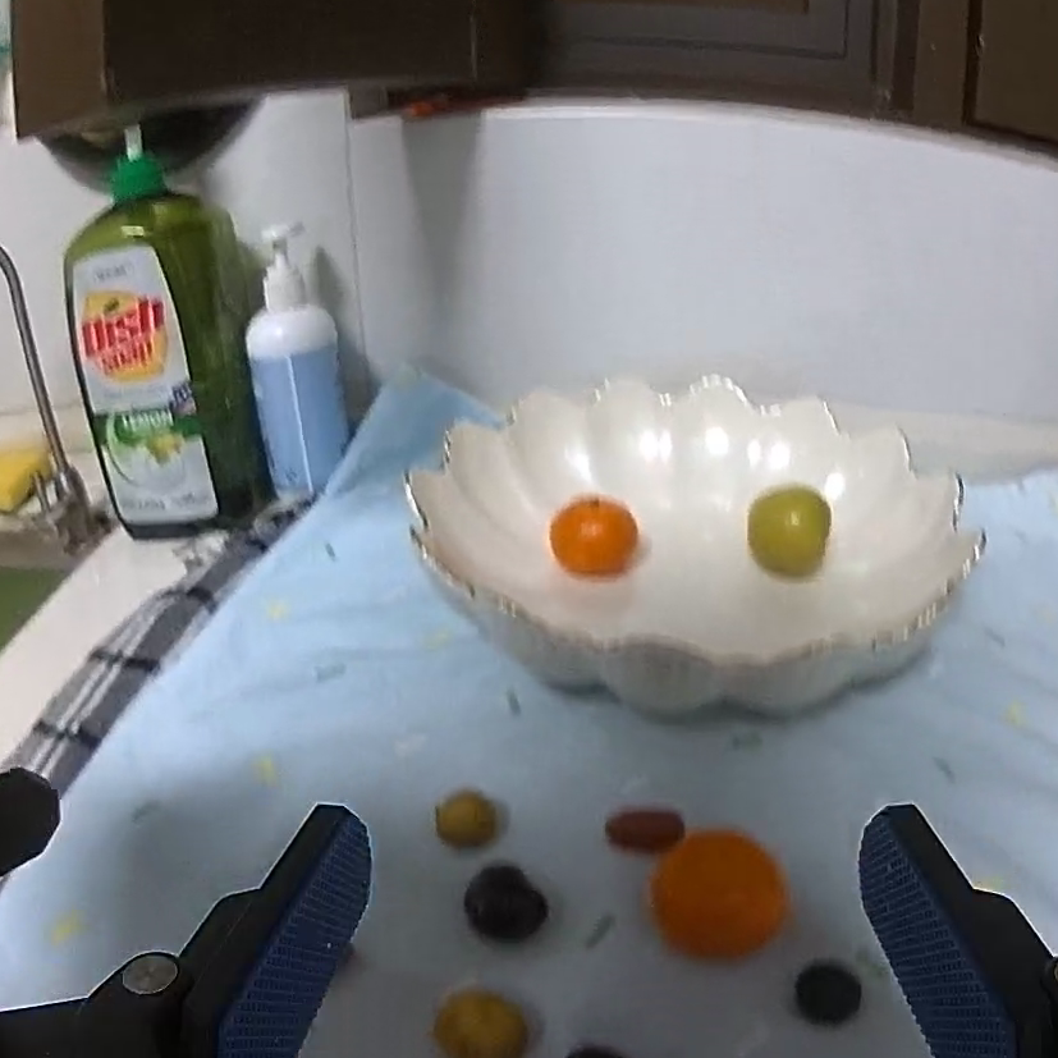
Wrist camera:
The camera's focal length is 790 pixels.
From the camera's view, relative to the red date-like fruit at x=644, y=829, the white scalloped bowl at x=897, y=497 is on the right.
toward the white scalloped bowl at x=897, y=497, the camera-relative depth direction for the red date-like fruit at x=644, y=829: farther
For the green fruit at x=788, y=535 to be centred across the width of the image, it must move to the left.
